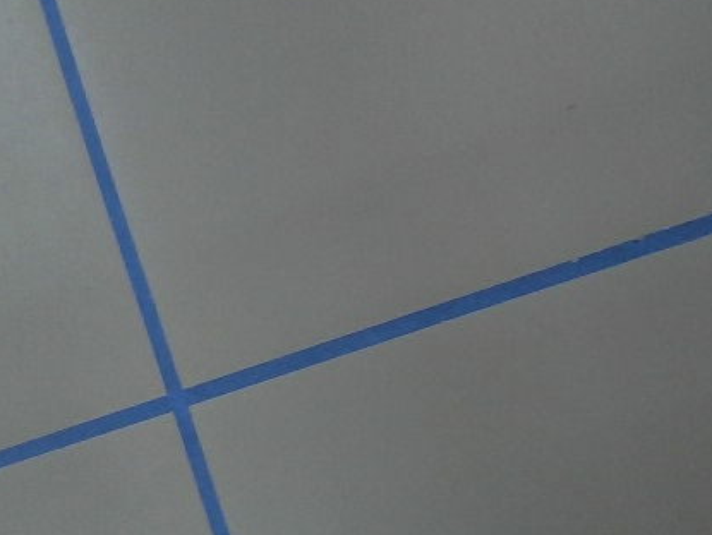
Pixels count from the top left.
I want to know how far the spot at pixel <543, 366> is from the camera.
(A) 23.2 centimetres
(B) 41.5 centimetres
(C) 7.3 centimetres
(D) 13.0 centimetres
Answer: (B)
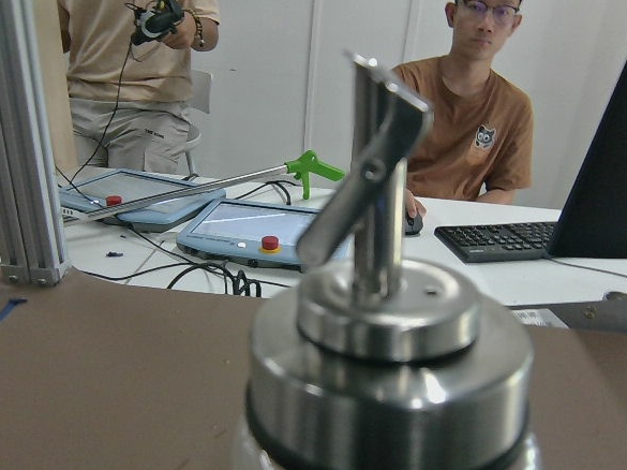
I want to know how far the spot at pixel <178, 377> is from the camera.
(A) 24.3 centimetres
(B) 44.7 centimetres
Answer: (B)
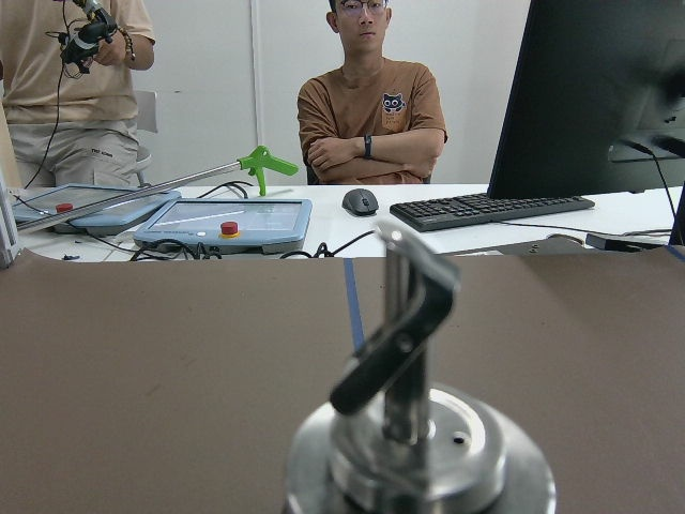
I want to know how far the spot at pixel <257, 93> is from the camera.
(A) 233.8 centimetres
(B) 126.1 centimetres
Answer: (A)
